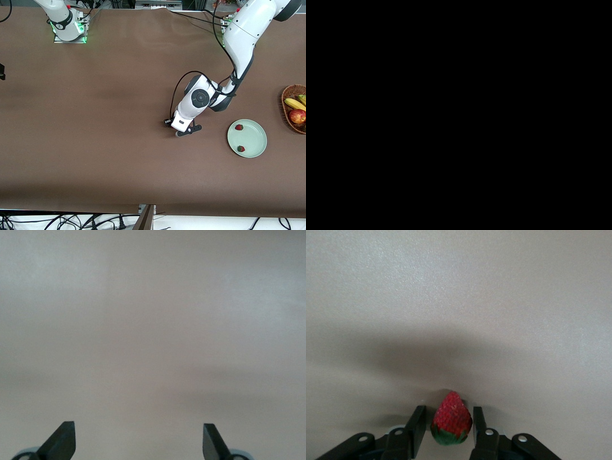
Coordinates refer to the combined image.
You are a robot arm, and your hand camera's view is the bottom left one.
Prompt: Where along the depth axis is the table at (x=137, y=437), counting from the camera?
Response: That's 61.2 cm.

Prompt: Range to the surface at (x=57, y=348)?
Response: Its depth is about 56.1 cm.

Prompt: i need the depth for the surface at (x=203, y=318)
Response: 56.4 cm from the camera.

